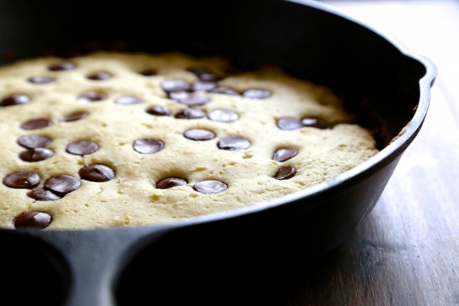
Prompt: Please estimate the real-world length of the chocolate chip near (x=33, y=219), taking its longest visible dimension.
Response: 13 millimetres

Prompt: please estimate depth for the chocolate chip near (x=33, y=219)
Response: 305 millimetres

